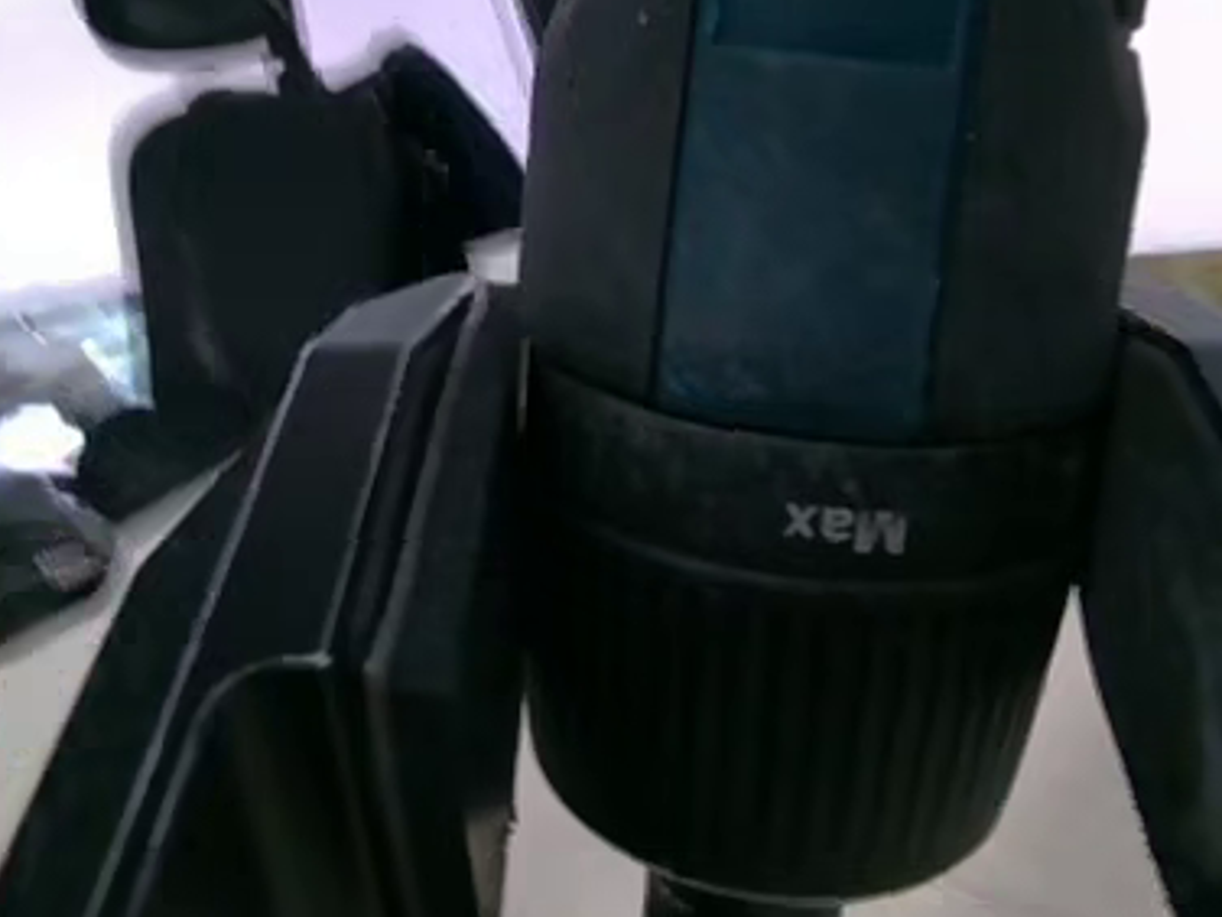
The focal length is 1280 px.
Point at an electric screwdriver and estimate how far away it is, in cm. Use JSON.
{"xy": [836, 134], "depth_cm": 7.0}
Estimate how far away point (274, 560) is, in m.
0.062
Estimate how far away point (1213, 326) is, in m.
0.081
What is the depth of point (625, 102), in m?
0.074
